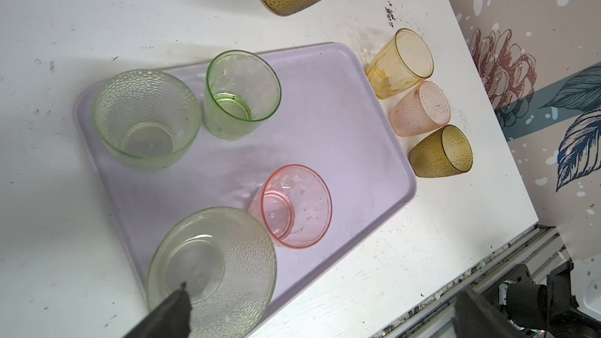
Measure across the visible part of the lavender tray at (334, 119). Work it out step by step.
True span ≈ 38.1 cm
Edge pixels: (117, 225), (387, 121)
Span in the image = √((387 − 117)² + (225 − 121)²) = 289 px
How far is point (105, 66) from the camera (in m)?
0.285
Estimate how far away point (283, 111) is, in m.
0.376
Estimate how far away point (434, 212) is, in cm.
47.0
